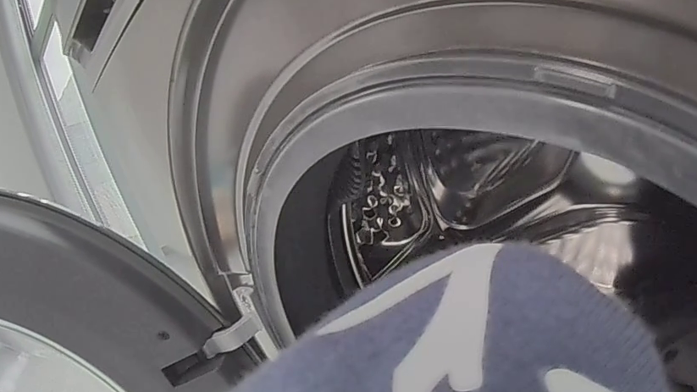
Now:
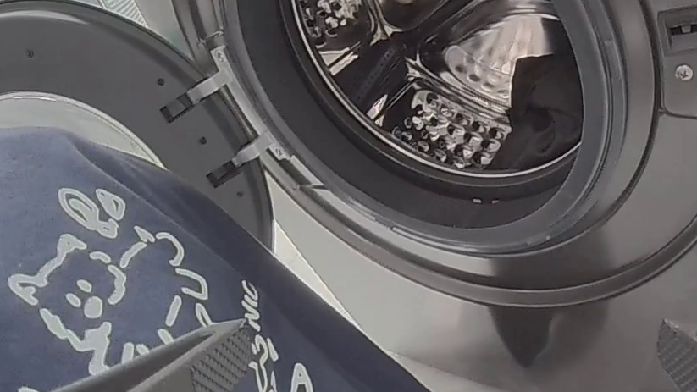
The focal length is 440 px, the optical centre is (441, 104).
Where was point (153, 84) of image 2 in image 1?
[153, 337]
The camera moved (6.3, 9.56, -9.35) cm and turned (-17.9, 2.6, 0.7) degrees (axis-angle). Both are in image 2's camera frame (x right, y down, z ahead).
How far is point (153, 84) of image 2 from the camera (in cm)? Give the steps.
Same point in image 1: (153, 337)
Lens distortion: too large to triangulate
Estimated depth ≈ 35.9 cm
